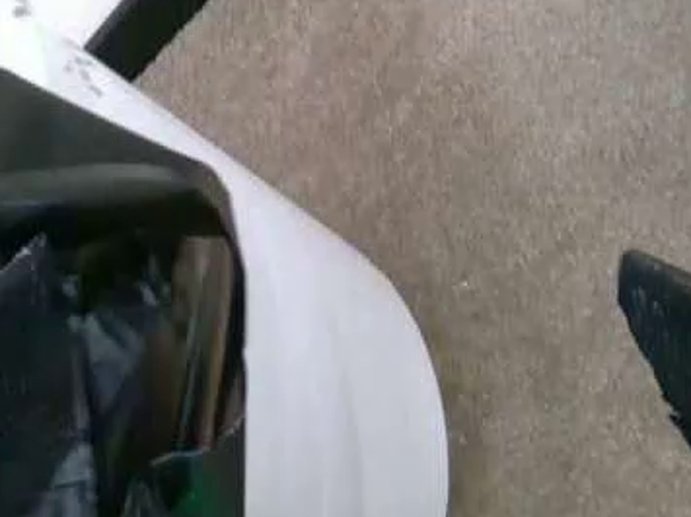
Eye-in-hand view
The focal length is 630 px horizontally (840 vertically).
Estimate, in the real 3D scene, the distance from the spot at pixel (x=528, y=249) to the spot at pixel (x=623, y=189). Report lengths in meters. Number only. 0.049
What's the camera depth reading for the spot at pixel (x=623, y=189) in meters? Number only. 0.328
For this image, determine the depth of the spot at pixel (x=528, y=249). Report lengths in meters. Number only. 0.346
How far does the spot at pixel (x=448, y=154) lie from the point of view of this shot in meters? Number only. 0.378
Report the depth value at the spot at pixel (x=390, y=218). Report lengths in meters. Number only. 0.391
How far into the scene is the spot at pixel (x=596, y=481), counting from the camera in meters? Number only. 0.313
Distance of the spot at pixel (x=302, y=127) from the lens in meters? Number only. 0.436
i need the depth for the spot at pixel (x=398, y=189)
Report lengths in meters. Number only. 0.391
